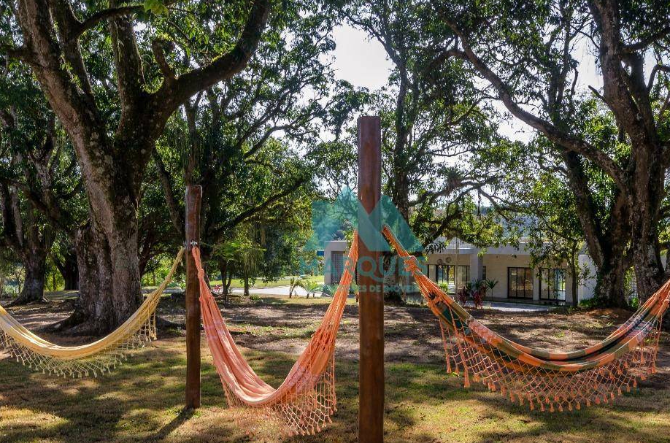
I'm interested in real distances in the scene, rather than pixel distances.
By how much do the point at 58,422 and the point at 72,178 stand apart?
42.1 ft

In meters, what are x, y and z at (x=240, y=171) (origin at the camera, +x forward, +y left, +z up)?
(12.26, 1.98, 1.04)

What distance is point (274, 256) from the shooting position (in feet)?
74.4

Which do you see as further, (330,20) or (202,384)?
(330,20)

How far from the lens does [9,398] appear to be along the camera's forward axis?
4.55m

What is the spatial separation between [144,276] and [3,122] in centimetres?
1667

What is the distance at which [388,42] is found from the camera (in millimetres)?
14679

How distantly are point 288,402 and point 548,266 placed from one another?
16893 mm

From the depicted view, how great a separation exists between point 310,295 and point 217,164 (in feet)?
44.2

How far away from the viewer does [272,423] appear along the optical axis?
3.75 metres

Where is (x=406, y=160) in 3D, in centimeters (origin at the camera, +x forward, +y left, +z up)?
(1339, -163, 139)

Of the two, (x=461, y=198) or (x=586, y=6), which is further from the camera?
(x=461, y=198)

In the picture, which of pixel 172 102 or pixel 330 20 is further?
pixel 330 20

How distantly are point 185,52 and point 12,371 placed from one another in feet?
18.6

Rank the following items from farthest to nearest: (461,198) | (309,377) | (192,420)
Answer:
(461,198)
(192,420)
(309,377)

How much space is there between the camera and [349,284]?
2.91 metres

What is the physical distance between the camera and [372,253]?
8.94 ft

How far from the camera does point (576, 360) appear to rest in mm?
3566

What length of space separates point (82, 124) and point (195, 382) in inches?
156

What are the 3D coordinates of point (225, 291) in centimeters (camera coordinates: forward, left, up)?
(1737, 322, -207)

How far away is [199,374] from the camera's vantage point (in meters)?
4.23

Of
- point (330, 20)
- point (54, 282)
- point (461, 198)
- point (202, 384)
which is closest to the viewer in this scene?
point (202, 384)

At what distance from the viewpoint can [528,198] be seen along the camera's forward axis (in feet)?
47.6
